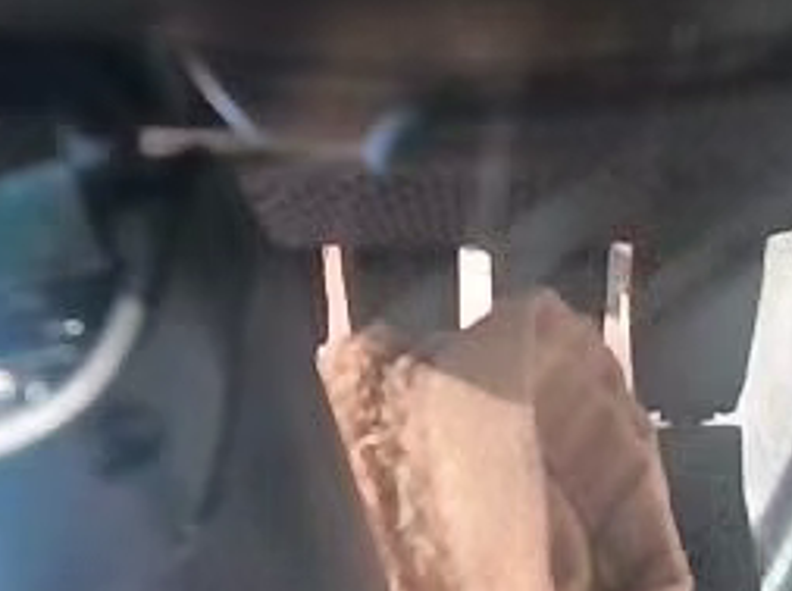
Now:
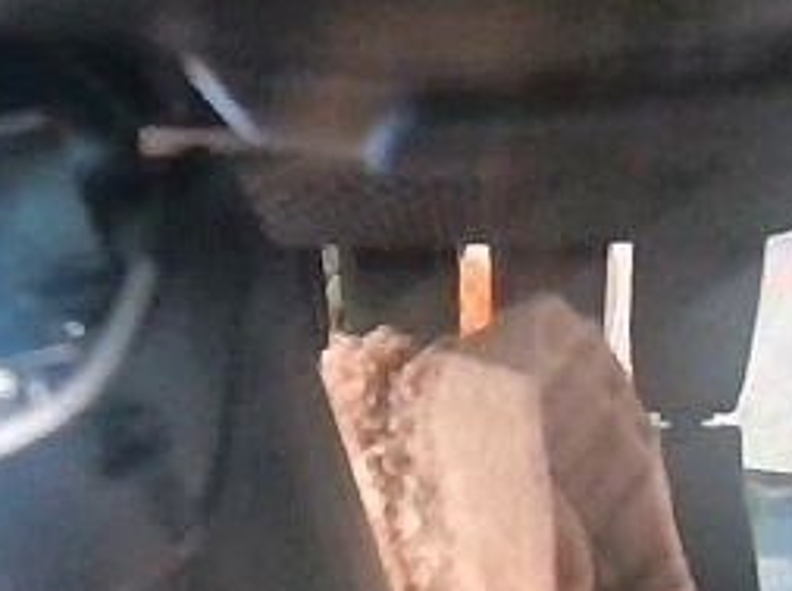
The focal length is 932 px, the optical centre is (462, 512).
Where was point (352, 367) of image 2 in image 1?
moved
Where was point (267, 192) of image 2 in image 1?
on the gripper
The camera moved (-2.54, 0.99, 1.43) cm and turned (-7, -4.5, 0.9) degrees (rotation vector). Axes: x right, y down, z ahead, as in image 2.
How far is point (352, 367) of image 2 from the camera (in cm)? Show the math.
Match in image 1: it moved, so can't triangulate
Estimated depth ≈ 9.8 cm
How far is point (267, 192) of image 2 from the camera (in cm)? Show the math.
Match in image 1: it moves with the camera, so can't triangulate
Estimated depth ≈ 6.5 cm
